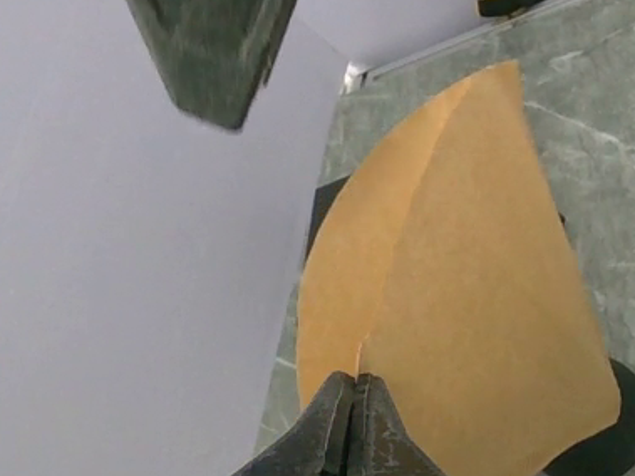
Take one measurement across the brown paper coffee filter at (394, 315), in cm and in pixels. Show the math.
Actual span ≈ 7.6 cm
Endpoints: (297, 346), (575, 258)
Span in the image = √((575 − 297)² + (346 − 258)²) = 292 px
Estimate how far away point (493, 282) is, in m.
0.173
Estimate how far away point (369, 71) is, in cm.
86.1
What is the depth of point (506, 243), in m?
0.175
